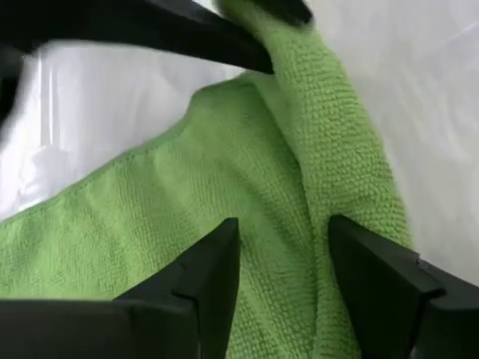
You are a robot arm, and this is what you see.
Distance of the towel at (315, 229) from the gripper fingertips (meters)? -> 0.010m
